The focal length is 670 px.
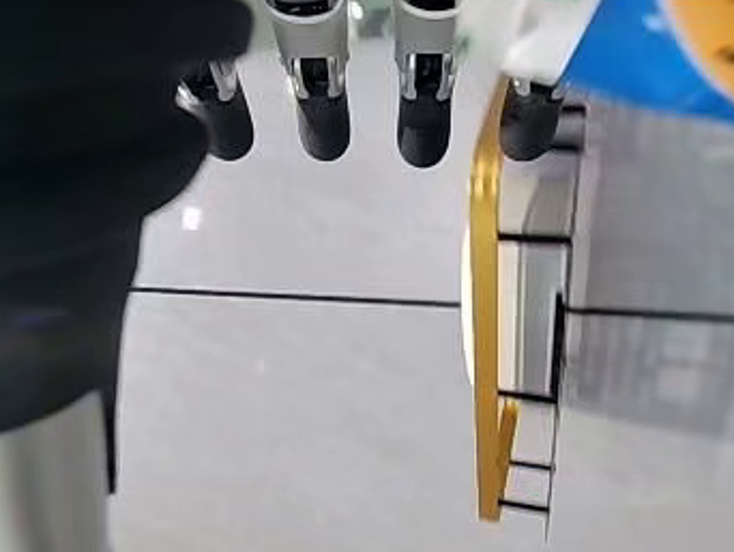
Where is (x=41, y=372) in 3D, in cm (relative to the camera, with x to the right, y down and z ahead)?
(-3.4, 1.0, 7.1)

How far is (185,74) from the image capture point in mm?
76

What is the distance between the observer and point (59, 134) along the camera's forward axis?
64 millimetres

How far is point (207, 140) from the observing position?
82 millimetres

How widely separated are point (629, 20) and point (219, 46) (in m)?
0.083

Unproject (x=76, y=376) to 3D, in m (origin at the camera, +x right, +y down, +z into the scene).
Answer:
(-0.033, 0.011, 0.075)

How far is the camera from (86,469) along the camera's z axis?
8.3 centimetres

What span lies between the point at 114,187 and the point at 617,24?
0.329ft

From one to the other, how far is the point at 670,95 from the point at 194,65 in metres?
0.105

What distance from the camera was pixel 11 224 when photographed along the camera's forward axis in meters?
0.062

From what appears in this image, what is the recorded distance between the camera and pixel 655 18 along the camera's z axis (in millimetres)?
125

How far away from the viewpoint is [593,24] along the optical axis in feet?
0.417

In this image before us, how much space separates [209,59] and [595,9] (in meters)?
0.078

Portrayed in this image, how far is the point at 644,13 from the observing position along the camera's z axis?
0.411 ft

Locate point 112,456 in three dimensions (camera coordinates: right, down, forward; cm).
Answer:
(-3.7, 2.6, 9.7)

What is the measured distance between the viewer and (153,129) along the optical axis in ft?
0.237
